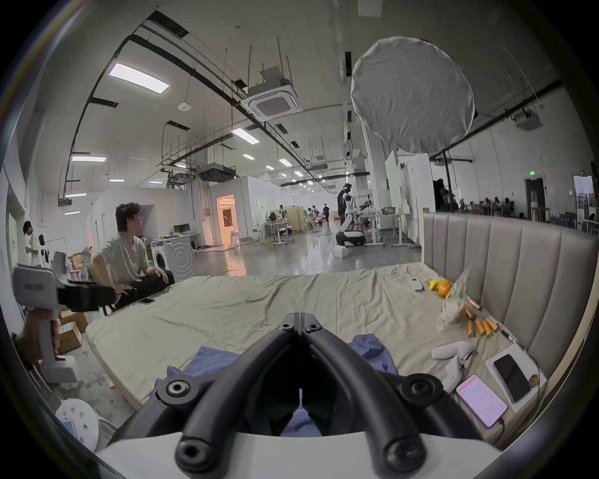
<question>How far is the shirt at x=370, y=352 located from the point at x=270, y=282, in metres?</question>
<answer>I get 0.83 m.</answer>
<question>How far is the point at x=257, y=321 located from the point at x=295, y=178, in metres?</question>
<answer>I get 7.97 m.</answer>
<question>How far is the point at x=290, y=91 located from the point at x=280, y=245, in metres?</question>
<answer>I get 4.41 m.</answer>
<question>How far is the point at x=153, y=249 located from the point at x=286, y=305, in metres?</question>
<answer>I get 2.96 m.</answer>
<question>Which is at less depth: the point at x=270, y=282 or the shirt at x=370, y=352?</question>
<answer>The shirt at x=370, y=352 is closer to the camera.</answer>
<question>Depth-wise, the point at x=257, y=321 or the point at x=295, y=178: which comes first?</question>
<answer>The closer one is the point at x=257, y=321.</answer>
<question>Is the point at x=290, y=91 further away from the camera than the point at x=280, y=245? Return a boolean.</question>
<answer>False</answer>
